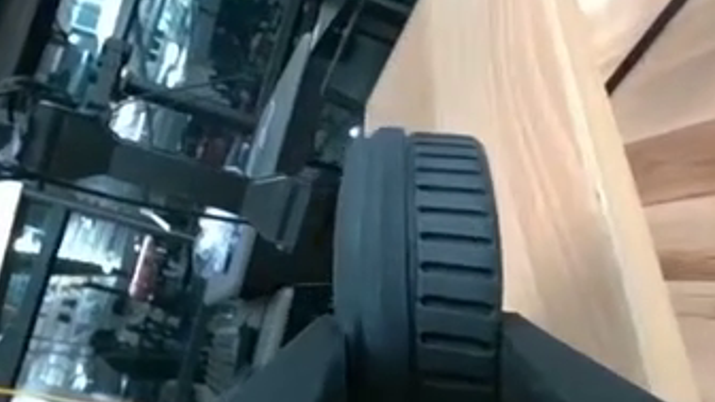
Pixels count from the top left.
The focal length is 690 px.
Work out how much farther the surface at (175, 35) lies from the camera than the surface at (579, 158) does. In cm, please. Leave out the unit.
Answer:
341.0
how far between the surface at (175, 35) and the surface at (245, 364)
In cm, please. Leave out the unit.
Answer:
278.0
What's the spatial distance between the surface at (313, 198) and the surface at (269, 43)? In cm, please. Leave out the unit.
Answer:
311.3
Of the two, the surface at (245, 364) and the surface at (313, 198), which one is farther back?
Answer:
surface at (245, 364)
